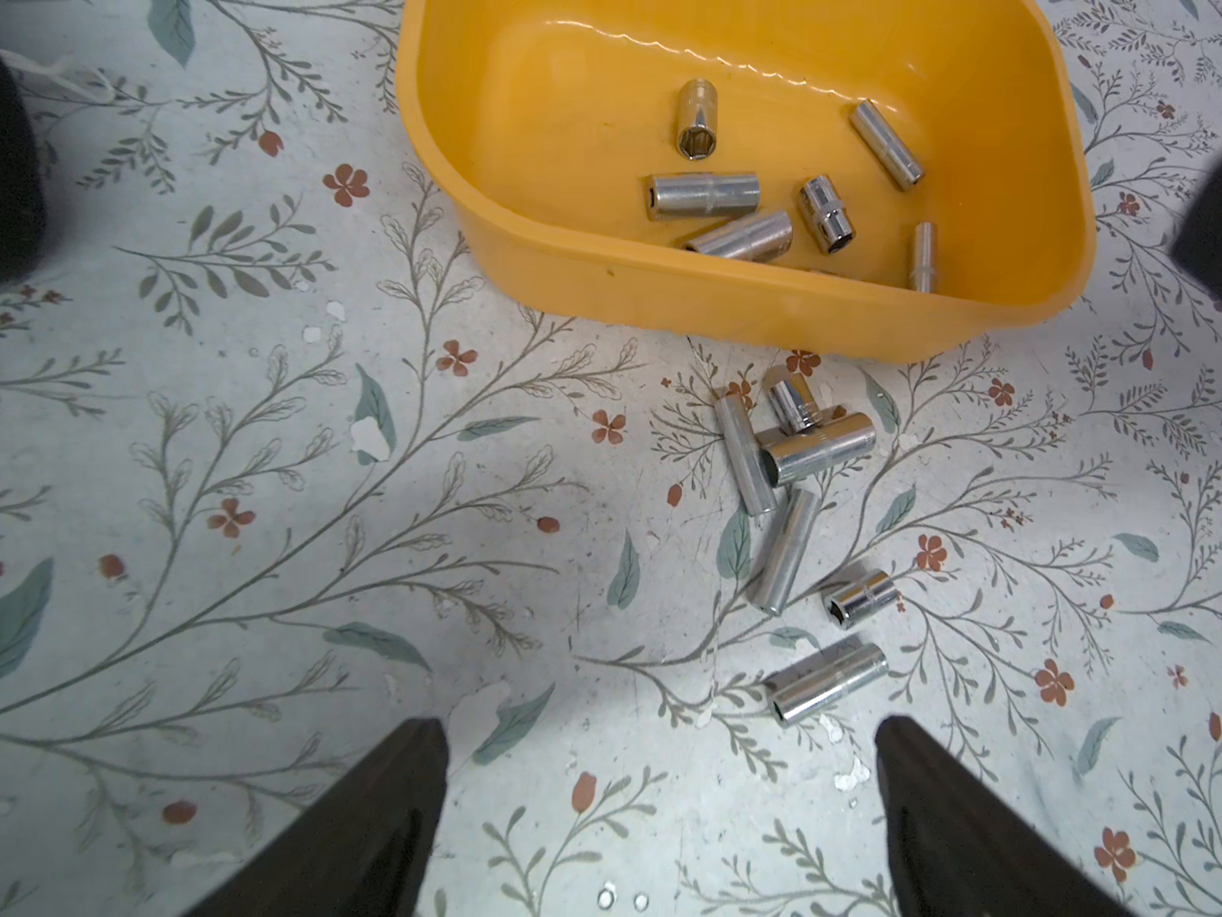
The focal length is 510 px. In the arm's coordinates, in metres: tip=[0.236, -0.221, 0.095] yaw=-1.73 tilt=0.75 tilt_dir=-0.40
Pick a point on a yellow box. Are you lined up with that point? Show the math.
Yellow box: at (535, 87)
Where the gripper would land if lowered vertically: (618, 676)
Gap right in the image ≈ -0.043 m
Gap up in the image ≈ 0.227 m
Image right, in the arm's axes = (cos(yaw), sin(yaw)) = (cos(-1.73), sin(-1.73)) = (-0.159, -0.987)
Image up, in the arm's axes = (-sin(yaw), cos(yaw)) = (0.987, -0.159)
Move = gap right × image right + gap up × image up = -0.043 × (-0.159, -0.987) + 0.227 × (0.987, -0.159) = (0.231, 0.006) m
Target = tip + move = (0.236, -0.221) + (0.231, 0.006) = (0.467, -0.215) m
Length of the move = √(0.231² + 0.006²) = 0.231 m
Lined up (within 0.02 m)? 0.231 ≥ 0.02, so no
